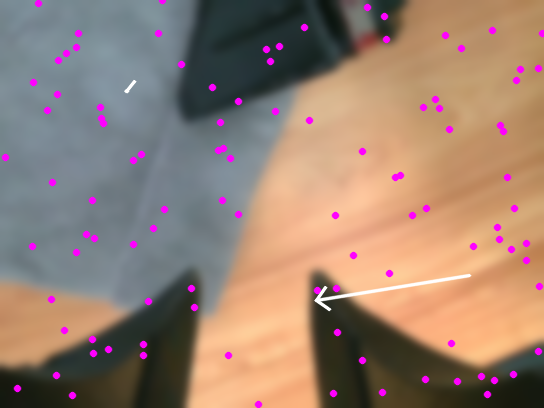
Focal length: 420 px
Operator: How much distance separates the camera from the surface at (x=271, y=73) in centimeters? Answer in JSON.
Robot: {"value_cm": 16.0}
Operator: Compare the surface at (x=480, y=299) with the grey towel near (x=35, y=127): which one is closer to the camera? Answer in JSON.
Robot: {"value": "grey towel near (x=35, y=127)"}
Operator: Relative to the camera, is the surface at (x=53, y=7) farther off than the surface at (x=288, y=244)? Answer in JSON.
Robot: {"value": false}
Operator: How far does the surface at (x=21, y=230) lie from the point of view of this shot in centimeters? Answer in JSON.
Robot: {"value_cm": 20.3}
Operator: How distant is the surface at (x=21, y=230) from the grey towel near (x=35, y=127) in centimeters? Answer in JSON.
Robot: {"value_cm": 5.1}
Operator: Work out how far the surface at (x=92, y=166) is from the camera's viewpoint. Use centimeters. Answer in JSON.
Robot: {"value_cm": 20.3}
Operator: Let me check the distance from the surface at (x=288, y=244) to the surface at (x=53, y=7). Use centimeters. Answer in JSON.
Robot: {"value_cm": 17.0}
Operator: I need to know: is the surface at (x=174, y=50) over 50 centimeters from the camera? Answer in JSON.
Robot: {"value": false}
